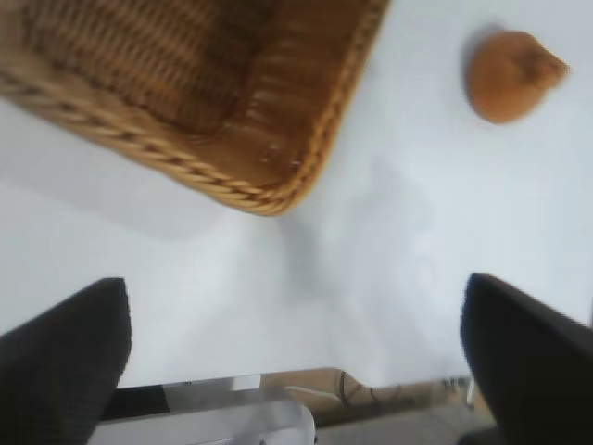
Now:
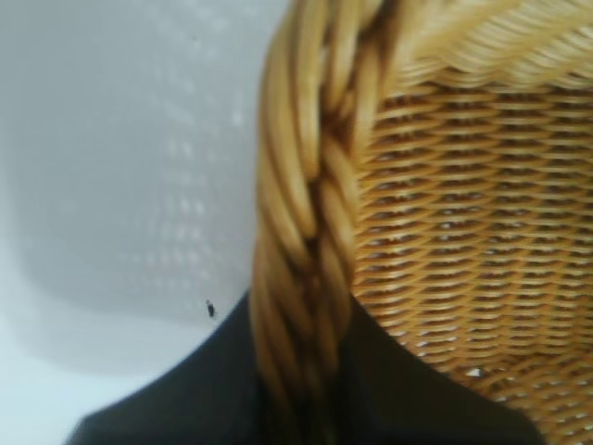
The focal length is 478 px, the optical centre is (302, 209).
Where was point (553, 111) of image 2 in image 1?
out of view
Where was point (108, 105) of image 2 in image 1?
out of view
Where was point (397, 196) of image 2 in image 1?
out of view
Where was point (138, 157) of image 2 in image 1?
out of view
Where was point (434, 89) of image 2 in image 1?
out of view
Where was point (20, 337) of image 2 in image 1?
out of view
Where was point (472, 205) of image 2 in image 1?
out of view
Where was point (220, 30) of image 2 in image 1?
out of view
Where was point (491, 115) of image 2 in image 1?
out of view
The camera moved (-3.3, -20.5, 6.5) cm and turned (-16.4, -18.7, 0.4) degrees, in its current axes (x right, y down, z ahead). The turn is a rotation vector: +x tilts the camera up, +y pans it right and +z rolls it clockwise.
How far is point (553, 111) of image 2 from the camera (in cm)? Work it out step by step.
In image 1: out of view, so can't triangulate
Depth by eye ≈ 16.0 cm
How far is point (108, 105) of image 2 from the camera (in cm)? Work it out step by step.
In image 1: out of view, so can't triangulate
Depth by eye ≈ 15.7 cm
